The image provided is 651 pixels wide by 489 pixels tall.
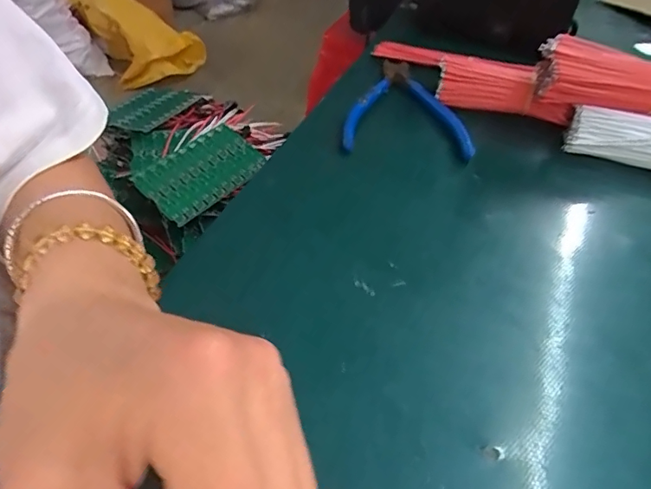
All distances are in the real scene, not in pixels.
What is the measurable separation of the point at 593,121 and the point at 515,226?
111 millimetres

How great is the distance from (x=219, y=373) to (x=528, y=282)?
0.719 feet

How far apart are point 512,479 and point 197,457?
154mm

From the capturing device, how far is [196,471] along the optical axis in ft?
0.337

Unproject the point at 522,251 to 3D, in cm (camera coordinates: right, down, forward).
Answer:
(12.0, 0.4, 29.7)

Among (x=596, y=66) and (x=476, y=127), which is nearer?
(x=596, y=66)

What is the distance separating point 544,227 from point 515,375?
0.122 m

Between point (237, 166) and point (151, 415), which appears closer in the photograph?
point (151, 415)

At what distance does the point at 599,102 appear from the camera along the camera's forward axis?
0.354m

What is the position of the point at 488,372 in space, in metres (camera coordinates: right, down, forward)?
(0.080, 0.063, 0.240)

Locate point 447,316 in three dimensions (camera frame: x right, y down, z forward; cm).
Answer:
(6.6, 3.9, 26.4)

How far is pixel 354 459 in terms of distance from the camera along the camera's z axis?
0.202 m

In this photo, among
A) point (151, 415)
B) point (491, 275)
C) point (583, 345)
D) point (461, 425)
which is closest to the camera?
point (151, 415)

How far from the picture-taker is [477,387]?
234 millimetres

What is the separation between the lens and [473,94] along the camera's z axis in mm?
394

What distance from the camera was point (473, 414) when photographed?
0.730 ft

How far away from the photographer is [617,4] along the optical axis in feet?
2.073

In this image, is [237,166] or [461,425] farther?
[237,166]

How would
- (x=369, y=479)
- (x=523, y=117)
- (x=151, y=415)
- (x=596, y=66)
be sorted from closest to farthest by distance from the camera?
(x=151, y=415) → (x=369, y=479) → (x=596, y=66) → (x=523, y=117)

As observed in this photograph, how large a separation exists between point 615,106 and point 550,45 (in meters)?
0.065

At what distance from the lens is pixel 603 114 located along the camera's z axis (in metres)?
0.358

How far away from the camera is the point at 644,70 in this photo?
33.7 cm

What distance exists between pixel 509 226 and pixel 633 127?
12.7cm
